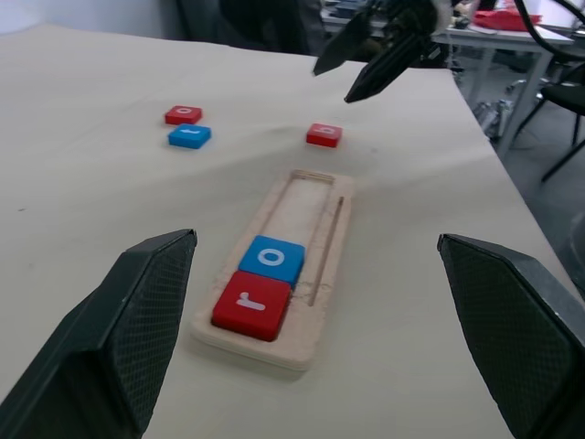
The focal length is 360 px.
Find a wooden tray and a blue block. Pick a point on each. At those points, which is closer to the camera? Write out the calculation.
Wooden tray: pixel (305, 209), depth ~ 24.6 cm
Blue block: pixel (271, 258), depth ~ 18.8 cm
Comparison: 18.8 < 24.6
Answer: blue block
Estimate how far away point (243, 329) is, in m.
0.155
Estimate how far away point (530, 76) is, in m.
1.483
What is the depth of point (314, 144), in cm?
34.2
